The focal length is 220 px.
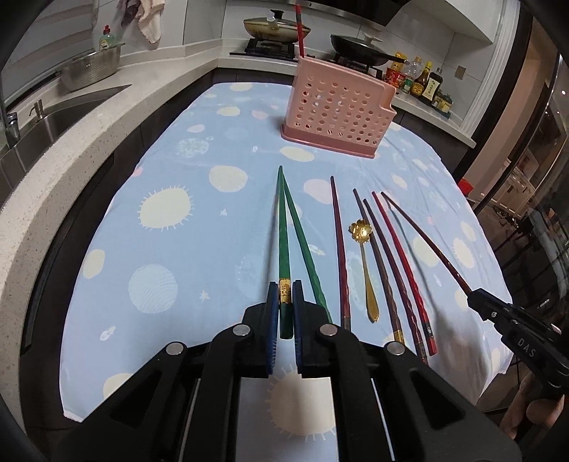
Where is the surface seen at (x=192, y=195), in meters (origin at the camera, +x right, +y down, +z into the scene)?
(-0.106, -0.040, 0.234)

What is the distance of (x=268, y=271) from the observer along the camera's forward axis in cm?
19.7

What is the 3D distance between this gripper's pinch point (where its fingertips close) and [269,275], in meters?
0.066

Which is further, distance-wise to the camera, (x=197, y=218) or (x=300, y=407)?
(x=197, y=218)

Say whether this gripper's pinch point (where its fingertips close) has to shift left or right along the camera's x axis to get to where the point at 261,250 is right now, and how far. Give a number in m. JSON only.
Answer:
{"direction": "left", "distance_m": 0.022}

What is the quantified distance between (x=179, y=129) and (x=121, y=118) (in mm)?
109

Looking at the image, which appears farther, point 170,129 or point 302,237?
point 170,129

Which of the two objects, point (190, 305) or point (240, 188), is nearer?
point (190, 305)

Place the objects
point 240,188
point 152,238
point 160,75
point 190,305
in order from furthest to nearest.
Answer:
point 160,75, point 240,188, point 152,238, point 190,305

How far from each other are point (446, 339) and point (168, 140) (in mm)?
473

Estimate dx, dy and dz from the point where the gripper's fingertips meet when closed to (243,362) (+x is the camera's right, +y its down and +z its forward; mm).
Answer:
(-14, 9, -68)

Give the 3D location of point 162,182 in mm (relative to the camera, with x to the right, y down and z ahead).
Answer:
(-152, -60, 237)

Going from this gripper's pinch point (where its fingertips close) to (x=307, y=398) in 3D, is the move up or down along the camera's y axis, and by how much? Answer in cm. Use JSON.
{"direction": "down", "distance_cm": 9.6}

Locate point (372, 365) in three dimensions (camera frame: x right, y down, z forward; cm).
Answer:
(3.0, 4.6, 6.0)

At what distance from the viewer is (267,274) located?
19.5 centimetres

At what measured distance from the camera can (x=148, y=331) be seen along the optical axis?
0.455ft

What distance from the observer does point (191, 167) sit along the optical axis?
0.262 meters

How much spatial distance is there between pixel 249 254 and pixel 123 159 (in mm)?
268

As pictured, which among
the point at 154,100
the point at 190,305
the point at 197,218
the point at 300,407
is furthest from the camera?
the point at 154,100

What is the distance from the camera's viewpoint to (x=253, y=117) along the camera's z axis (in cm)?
37.8

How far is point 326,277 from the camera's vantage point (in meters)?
0.205

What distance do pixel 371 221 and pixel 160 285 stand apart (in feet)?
0.821

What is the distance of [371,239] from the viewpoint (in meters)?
0.246

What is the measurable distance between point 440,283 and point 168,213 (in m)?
0.342

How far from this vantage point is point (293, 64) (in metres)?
0.640

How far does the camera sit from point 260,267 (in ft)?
0.650

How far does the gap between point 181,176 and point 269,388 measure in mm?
250
